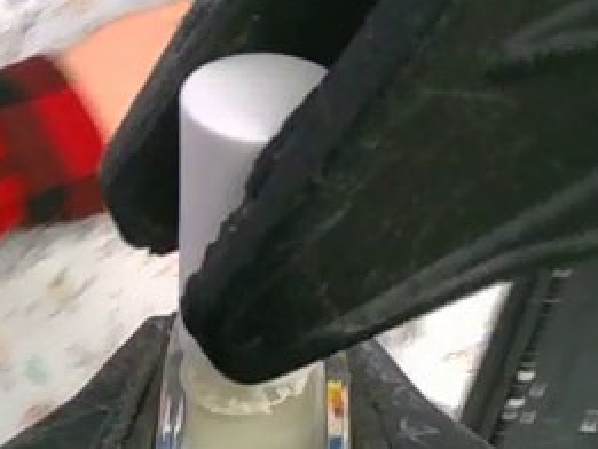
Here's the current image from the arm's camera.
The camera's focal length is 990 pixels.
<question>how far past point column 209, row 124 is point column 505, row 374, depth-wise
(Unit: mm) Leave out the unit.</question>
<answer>369</answer>
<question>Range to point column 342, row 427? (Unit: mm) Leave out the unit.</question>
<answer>104</answer>
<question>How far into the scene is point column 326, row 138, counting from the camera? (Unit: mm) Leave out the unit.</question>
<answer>80</answer>
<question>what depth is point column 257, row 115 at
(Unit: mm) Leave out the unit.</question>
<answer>87</answer>
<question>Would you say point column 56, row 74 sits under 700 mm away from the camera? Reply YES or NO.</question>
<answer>YES.</answer>
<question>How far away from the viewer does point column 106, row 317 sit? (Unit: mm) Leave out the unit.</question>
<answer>418</answer>
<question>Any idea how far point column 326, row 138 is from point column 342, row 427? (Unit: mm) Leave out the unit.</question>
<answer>37</answer>
